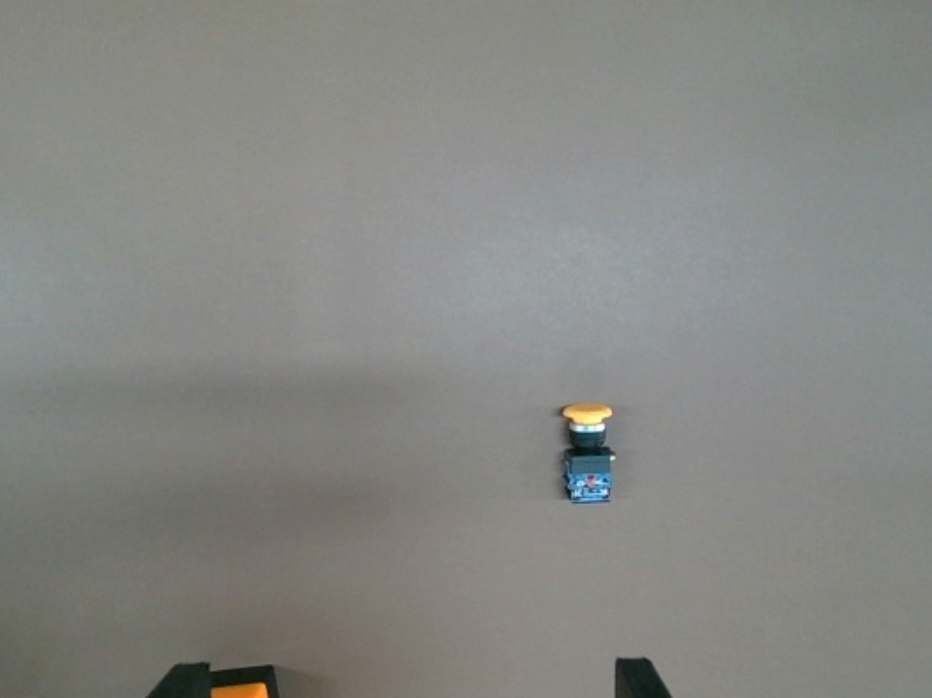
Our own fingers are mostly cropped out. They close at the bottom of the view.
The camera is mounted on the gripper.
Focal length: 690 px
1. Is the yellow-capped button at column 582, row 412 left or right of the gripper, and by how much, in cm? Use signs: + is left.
-11.3
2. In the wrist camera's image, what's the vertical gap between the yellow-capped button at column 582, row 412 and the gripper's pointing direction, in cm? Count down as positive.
-2.4
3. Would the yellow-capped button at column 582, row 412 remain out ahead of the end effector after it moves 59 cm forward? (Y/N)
N
